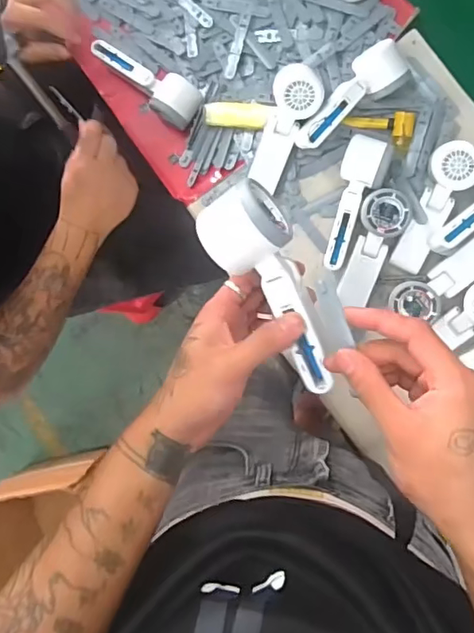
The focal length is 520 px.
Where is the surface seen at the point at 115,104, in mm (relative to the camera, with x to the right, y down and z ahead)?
(-169, -298, 696)

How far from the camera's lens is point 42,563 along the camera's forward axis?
384 millimetres

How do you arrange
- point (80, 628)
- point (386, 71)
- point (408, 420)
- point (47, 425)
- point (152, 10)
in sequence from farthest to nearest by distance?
point (47, 425) → point (152, 10) → point (386, 71) → point (80, 628) → point (408, 420)

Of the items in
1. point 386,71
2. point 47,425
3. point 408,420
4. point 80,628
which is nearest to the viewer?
point 408,420

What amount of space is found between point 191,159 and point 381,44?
283 millimetres

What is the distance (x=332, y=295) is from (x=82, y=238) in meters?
0.39

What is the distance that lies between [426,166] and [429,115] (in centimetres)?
6.6

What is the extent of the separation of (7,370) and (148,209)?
0.33m

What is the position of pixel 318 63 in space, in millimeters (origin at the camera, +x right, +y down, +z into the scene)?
(104, -322, 611)

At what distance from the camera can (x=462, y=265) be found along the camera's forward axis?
0.59m

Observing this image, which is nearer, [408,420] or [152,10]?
[408,420]

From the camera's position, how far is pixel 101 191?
2.053ft

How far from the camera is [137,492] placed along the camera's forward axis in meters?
0.39

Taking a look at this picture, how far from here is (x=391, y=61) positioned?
0.58 m

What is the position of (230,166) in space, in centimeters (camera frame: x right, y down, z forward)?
(-0.8, -20.4, 67.2)

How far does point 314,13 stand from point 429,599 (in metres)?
0.64

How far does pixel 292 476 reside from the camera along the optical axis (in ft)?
1.87

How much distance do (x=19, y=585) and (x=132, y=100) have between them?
55.9 centimetres

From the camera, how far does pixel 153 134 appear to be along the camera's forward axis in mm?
688

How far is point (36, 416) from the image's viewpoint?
1631mm

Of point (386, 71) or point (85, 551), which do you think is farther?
point (386, 71)

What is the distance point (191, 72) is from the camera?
2.182 feet

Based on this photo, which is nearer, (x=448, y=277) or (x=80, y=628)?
(x=80, y=628)
